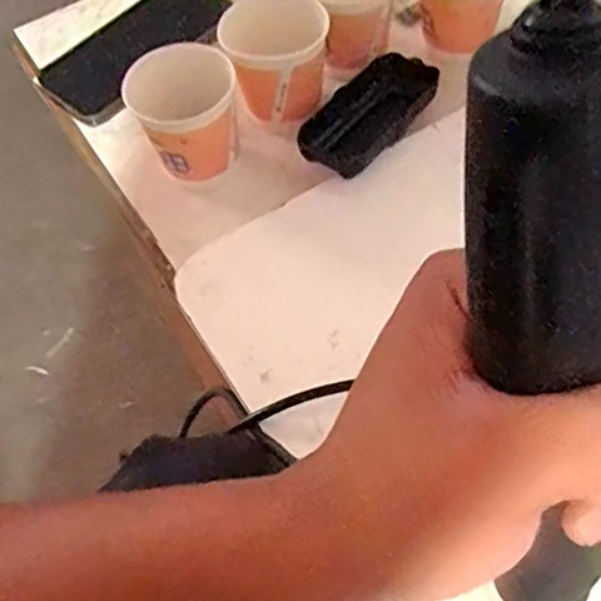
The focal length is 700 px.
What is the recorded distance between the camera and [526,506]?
147mm

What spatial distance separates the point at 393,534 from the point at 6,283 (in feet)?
4.286

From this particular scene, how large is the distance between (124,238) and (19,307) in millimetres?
230

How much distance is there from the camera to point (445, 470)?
15.4 cm

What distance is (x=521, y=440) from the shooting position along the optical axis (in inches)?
5.71

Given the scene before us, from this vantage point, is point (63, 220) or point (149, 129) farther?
point (63, 220)

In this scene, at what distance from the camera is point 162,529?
0.221 meters

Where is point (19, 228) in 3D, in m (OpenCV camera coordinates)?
(-0.551, -0.141, 1.412)

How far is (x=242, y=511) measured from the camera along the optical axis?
206 mm

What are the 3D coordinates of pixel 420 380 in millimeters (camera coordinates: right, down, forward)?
(29, 19, 168)

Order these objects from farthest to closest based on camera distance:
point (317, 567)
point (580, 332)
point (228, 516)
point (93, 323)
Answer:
point (93, 323) > point (228, 516) > point (317, 567) > point (580, 332)

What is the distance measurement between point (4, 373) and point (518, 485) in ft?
4.016

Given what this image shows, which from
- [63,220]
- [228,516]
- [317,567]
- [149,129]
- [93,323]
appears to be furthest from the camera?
[63,220]

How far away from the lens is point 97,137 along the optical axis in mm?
525

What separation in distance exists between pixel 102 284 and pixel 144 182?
0.828 meters

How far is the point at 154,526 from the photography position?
223 millimetres

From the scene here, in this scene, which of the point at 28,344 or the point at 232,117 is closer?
the point at 232,117

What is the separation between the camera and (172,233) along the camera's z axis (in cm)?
47.9

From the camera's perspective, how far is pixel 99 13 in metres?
0.588

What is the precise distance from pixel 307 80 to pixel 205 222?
0.123 m

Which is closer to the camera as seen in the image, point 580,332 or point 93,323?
point 580,332

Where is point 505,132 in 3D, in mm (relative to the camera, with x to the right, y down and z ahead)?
(38, -31, 130)

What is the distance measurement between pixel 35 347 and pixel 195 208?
34.35 inches
